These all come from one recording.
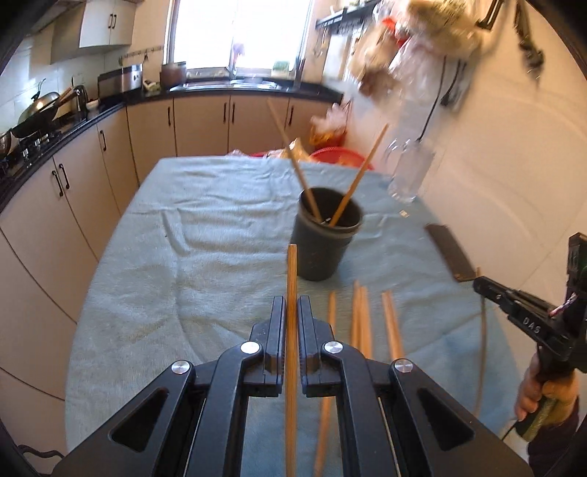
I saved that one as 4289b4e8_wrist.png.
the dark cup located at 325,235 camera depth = 24.3 centimetres
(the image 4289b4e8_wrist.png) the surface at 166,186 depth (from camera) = 40.2 centimetres
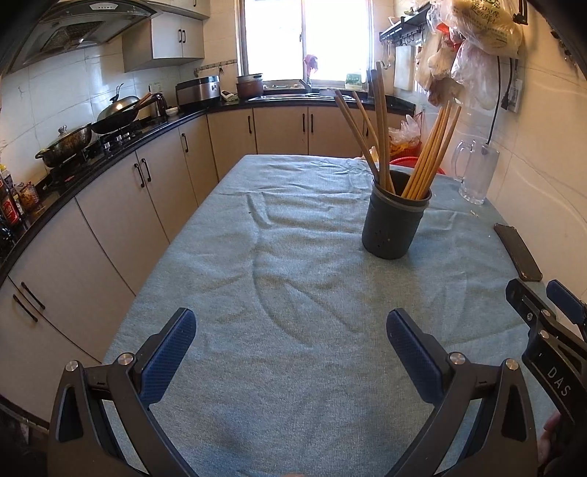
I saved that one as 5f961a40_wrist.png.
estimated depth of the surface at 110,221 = 70.7 centimetres
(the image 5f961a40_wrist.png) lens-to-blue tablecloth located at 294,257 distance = 30.2 centimetres
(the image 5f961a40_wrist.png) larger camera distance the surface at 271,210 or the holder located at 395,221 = The surface at 271,210
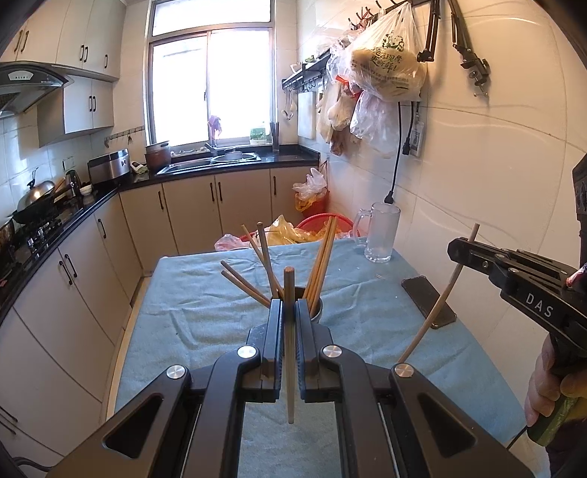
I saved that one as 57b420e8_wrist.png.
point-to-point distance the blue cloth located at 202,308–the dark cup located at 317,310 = 25.6 centimetres
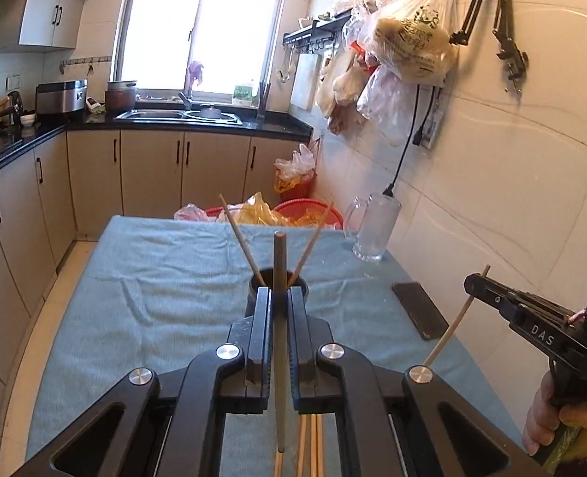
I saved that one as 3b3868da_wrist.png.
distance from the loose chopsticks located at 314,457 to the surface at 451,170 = 69.3 centimetres
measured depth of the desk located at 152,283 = 44.9 centimetres
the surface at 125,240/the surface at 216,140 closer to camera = The surface at 125,240
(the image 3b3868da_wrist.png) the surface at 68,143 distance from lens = 114.2 centimetres
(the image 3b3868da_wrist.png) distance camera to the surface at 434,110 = 67.0 centimetres
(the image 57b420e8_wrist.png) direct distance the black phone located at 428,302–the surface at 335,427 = 35.0 centimetres
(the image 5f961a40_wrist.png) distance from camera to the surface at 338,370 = 18.9 centimetres
